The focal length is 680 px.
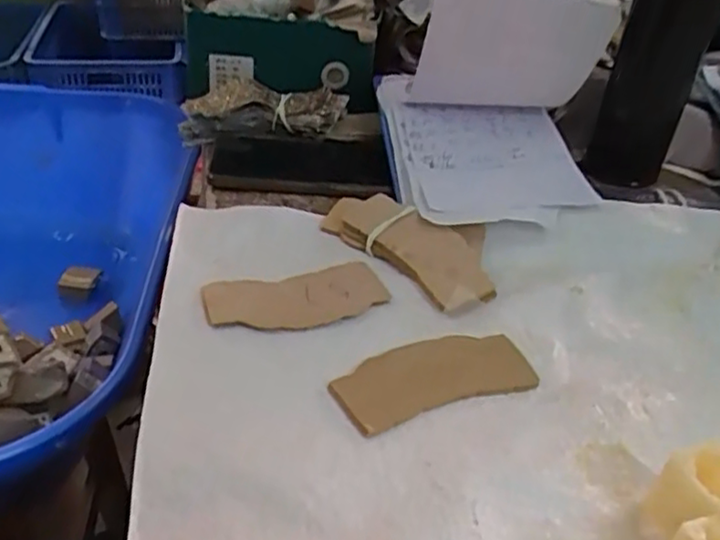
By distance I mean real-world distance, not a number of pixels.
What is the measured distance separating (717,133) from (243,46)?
0.460 metres

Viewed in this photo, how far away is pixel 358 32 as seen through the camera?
59.4 cm

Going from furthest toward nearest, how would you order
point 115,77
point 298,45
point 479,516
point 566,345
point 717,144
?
point 115,77 → point 717,144 → point 298,45 → point 566,345 → point 479,516

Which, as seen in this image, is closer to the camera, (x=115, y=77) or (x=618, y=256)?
(x=618, y=256)

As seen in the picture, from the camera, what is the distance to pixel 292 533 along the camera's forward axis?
0.288 metres

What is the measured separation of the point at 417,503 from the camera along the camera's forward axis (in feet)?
0.976

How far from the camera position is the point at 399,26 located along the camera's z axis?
1.994ft

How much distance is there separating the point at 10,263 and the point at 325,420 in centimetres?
68.3

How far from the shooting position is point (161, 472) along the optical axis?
310mm

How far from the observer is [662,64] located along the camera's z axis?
60.1cm

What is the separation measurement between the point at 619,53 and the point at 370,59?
0.239 m

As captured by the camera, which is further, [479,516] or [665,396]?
[665,396]

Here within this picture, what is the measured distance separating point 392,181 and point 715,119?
0.364 m

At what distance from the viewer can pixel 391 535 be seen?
28.3 centimetres

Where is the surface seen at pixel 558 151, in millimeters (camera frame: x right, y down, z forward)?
(161, -96, 557)

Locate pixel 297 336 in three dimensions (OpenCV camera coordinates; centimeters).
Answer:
(-3.6, 3.8, 38.6)

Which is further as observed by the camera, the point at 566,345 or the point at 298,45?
the point at 298,45

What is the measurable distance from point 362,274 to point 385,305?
0.107ft

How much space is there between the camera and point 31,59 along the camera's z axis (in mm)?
1721

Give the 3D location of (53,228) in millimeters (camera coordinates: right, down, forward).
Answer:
(-394, -53, 860)

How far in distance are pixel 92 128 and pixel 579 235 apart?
2.010 ft

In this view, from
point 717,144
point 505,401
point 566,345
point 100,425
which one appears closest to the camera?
point 505,401

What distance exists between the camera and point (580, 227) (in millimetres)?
495
